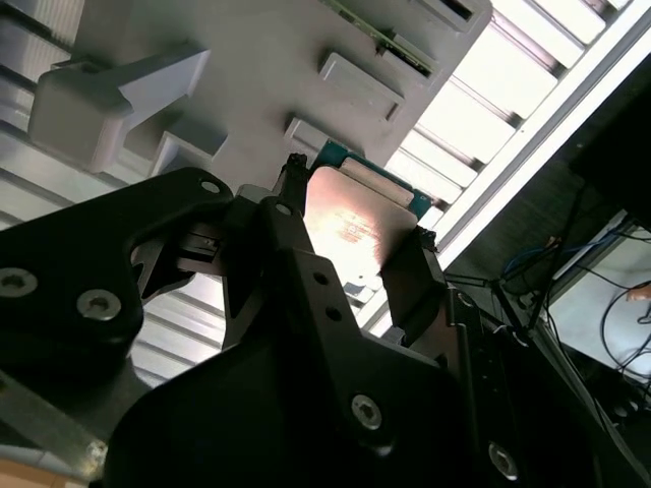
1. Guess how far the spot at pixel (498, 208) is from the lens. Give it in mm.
320 mm, roughly.
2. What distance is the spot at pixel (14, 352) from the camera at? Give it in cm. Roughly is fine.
About 6 cm.
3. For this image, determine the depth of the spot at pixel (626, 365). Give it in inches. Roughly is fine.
Looks like 55 in.
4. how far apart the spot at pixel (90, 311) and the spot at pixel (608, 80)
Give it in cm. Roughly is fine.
I get 33 cm.
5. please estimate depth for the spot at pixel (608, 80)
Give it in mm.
Maybe 269 mm.
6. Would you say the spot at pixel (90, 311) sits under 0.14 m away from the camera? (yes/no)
Yes
